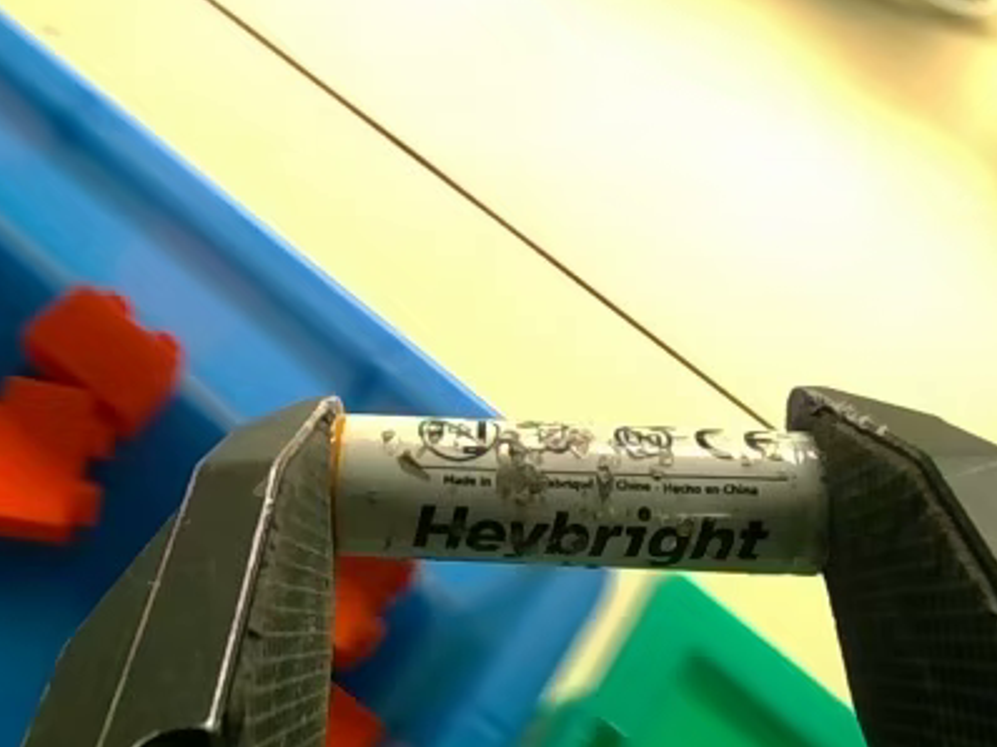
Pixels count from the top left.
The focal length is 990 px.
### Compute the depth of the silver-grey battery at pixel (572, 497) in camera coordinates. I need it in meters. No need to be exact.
~0.09 meters

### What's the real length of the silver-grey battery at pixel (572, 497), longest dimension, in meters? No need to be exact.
~0.05 meters

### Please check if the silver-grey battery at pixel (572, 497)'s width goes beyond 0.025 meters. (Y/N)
N

